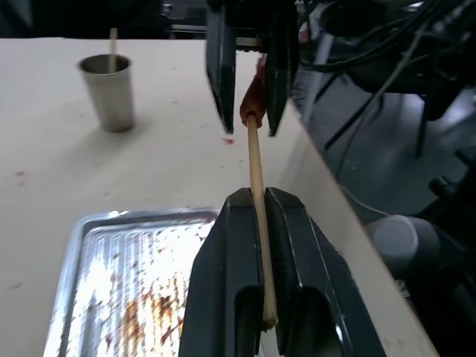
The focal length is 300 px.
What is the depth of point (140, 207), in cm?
28.7
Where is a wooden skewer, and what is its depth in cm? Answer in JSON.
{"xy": [254, 178], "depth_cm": 10.1}
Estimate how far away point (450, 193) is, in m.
0.458
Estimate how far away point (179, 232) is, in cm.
26.2
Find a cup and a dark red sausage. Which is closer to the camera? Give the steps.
Cup: pixel (108, 91), depth ≈ 36.4 cm
Dark red sausage: pixel (253, 97), depth ≈ 13.7 cm
Depths: 13.7 < 36.4
Closer: dark red sausage
